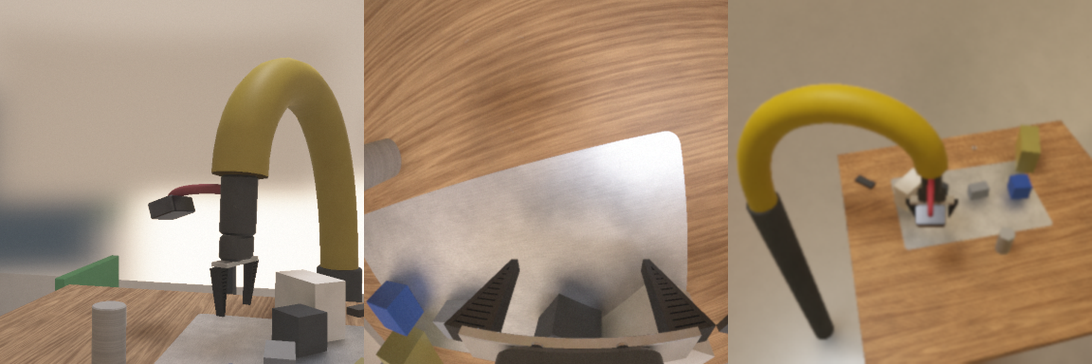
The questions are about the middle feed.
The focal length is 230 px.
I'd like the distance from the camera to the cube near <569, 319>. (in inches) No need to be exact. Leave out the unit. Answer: 6
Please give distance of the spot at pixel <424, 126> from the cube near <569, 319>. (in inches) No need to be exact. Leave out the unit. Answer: 8
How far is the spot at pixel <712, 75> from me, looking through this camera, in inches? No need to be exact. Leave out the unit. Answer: 4
